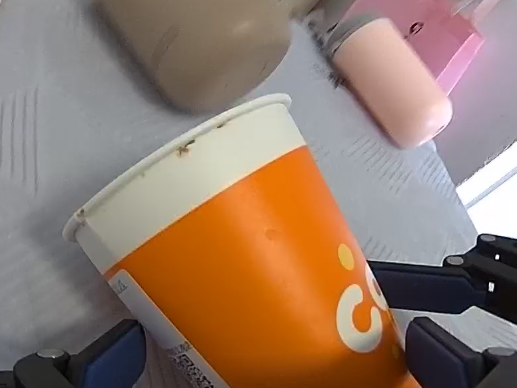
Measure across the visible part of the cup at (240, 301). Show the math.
Actual span ~ 6.5 cm
Edge pixels: (157, 342), (358, 246)
Span in the image = sqrt((358 - 157)**2 + (342 - 246)**2) = 223 px
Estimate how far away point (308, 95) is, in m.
0.36
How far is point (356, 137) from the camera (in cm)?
36.9
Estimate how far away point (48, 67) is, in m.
0.21
